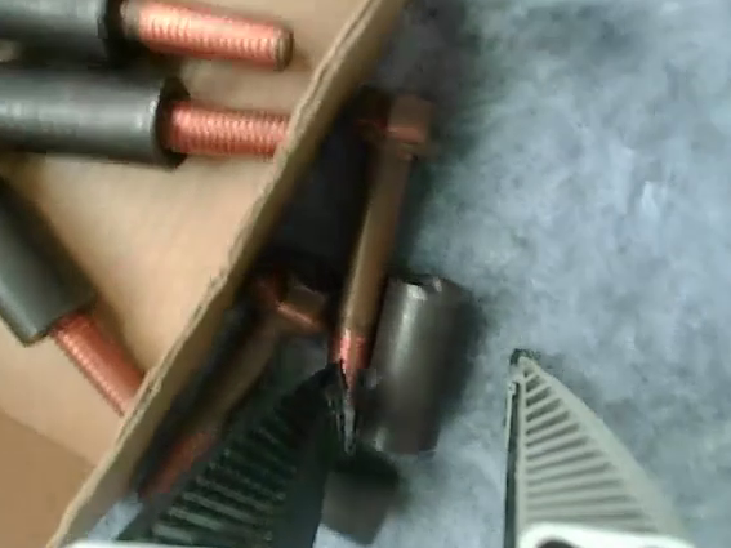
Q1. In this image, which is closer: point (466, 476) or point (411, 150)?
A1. Point (411, 150).

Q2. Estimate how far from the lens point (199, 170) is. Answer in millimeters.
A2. 129 millimeters.

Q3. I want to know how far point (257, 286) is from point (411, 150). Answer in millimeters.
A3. 42 millimeters.

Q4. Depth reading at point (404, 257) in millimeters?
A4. 126 millimeters.

